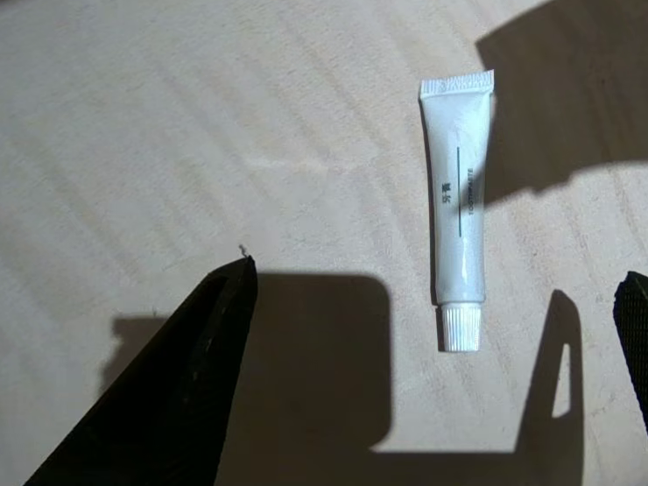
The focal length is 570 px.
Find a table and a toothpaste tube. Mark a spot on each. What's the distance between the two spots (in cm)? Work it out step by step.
Table: pixel (50, 152), depth ≈ 13.1 cm
Toothpaste tube: pixel (458, 214), depth ≈ 14.6 cm
Difference across the image ≈ 9.7 cm
Depth difference = 14.6 − 13.1 = 1.5 cm
Total distance = √(difference across the image² + depth difference²) = √(9.7² + 1.5²) = 9.8 cm
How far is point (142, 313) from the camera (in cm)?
13.4
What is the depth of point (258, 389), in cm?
13.8
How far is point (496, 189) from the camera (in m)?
0.149
